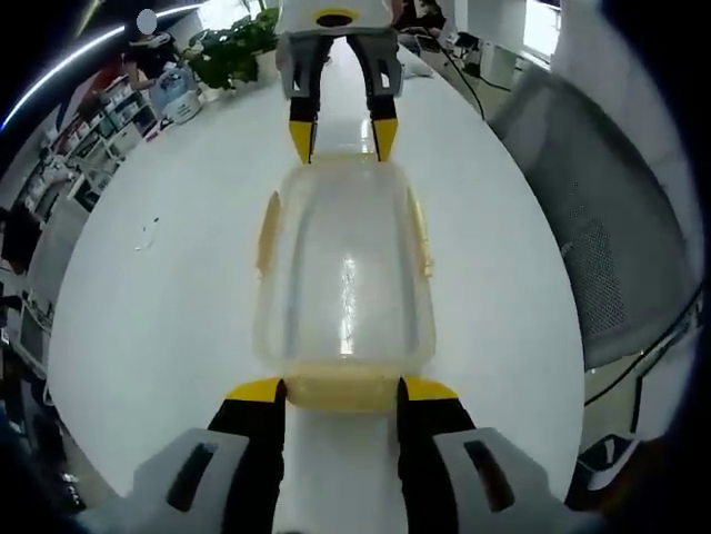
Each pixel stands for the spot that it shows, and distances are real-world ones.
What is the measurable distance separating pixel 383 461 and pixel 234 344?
16.6cm

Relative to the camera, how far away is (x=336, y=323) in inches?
7.32

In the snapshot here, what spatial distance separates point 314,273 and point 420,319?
0.319ft

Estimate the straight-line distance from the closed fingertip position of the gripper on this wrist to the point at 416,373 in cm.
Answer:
7.5

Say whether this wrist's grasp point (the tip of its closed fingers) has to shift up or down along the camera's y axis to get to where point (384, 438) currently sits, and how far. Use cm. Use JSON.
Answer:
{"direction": "down", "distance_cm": 8.1}

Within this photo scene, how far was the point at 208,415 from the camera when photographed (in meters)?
0.162

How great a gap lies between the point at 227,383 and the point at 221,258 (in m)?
0.136

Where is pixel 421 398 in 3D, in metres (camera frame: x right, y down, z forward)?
(0.030, 0.054, 0.086)

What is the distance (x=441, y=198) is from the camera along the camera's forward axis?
0.246m

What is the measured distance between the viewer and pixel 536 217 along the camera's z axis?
0.224 meters

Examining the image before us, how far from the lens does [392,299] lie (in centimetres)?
18.9

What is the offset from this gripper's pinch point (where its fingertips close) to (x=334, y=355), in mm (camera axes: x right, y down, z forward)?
(-10, 15, 49)

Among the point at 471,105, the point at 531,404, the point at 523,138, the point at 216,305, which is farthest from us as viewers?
the point at 471,105

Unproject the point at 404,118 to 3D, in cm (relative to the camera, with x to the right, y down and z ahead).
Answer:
(9.3, -25.9, 33.6)

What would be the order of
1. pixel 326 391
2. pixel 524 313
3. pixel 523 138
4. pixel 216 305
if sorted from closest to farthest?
pixel 326 391 → pixel 524 313 → pixel 216 305 → pixel 523 138

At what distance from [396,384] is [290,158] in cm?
31.5

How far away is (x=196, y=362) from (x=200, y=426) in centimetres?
6.8

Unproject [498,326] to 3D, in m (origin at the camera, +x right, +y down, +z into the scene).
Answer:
(0.132, 0.051, 0.177)

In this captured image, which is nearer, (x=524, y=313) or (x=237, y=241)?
(x=524, y=313)

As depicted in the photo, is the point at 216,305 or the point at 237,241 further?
the point at 237,241

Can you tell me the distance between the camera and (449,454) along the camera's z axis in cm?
4.7

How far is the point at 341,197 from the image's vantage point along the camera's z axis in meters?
0.208

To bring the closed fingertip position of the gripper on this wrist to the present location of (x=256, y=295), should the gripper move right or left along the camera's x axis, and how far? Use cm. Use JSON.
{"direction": "left", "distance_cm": 8.9}

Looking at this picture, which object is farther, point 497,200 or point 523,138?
point 523,138

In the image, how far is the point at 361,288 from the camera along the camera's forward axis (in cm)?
19.6

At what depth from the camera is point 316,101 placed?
0.531ft

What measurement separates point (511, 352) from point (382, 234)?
0.530 ft
